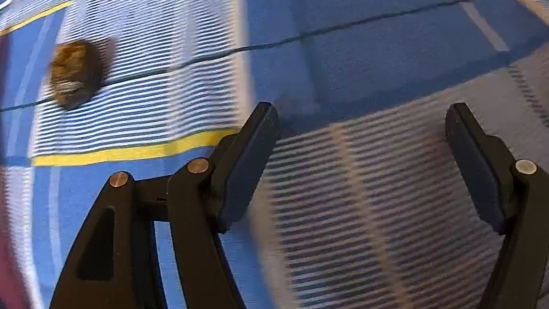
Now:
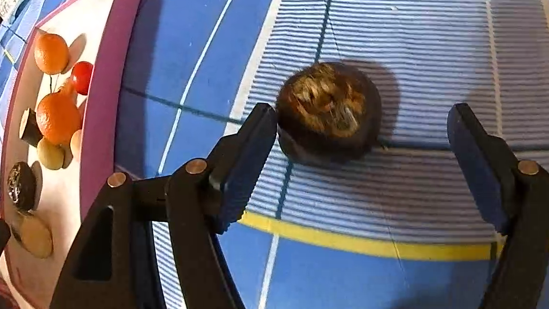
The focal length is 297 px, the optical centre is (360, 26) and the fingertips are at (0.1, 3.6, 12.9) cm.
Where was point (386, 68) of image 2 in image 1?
[112, 38]
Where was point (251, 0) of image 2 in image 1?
[53, 26]
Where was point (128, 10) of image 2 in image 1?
out of view
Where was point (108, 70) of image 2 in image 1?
out of view
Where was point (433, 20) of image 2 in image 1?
out of view
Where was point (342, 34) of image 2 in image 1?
[93, 28]
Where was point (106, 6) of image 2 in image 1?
out of view
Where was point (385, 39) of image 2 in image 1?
[116, 21]
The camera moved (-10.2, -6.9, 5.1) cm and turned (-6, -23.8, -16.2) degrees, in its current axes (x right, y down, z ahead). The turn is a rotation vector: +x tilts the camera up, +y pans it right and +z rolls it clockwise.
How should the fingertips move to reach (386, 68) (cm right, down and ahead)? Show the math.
In image 1: (112, 38)
Lens distortion: too large to triangulate
Depth by eye ≈ 15.0 cm
Right of the camera = (x - centre x) * depth / focal length = (386 - 360) * 15.0 / 297 = 1.3 cm
Down from the camera = (y - centre y) * depth / focal length = (68 - 26) * 15.0 / 297 = 2.1 cm
From the fingertips = (right, down, depth) - fingertips = (1.3, 2.1, 15.0) - (0.1, 3.6, 12.9) = (1.2, -1.5, 2.1) cm
Between the fingers? no
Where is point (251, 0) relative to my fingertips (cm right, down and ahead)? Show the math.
In image 1: (53, 26)
Lens distortion: too large to triangulate
Depth by eye ≈ 19.4 cm
Right of the camera ≈ -7.5 cm
Down from the camera ≈ -1.8 cm
From the fingertips = (right, down, depth) - fingertips = (-7.5, -1.8, 19.4) - (0.1, 3.6, 12.9) = (-7.6, -5.4, 6.5) cm
Between the fingers? no
